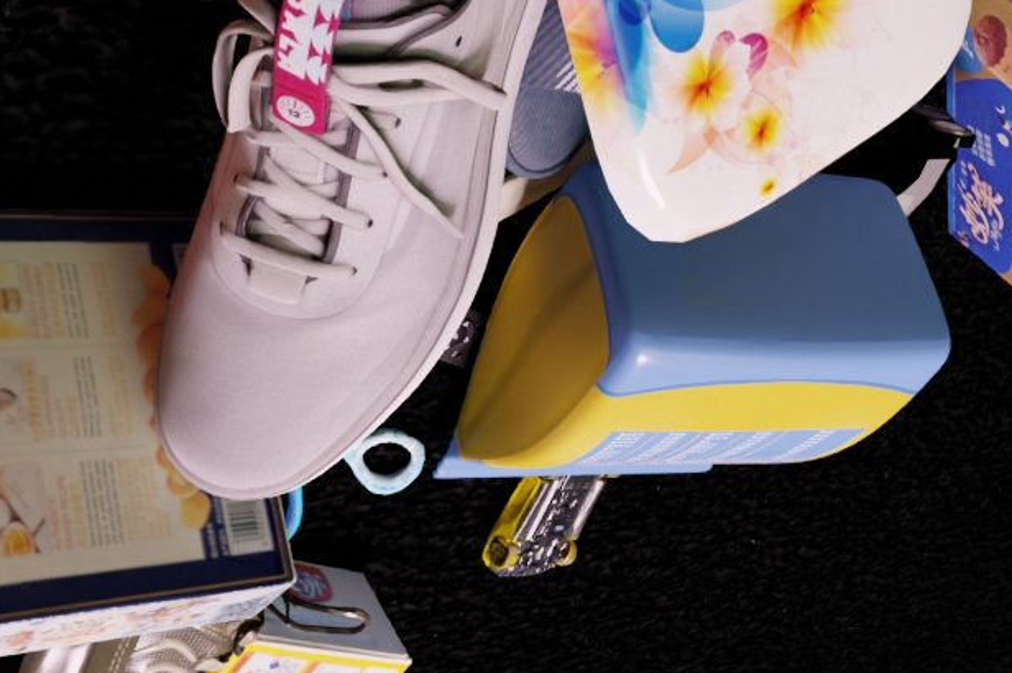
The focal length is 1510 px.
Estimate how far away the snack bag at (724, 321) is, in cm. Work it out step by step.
Endpoints: (479, 344), (948, 334)
Real span ≈ 21.0 cm
Span in the image = √((948 - 479)² + (344 - 334)²) = 469 px
Depth = focal length · real span / span in the image = 1510 · 21.0 / 469 = 67.6 cm
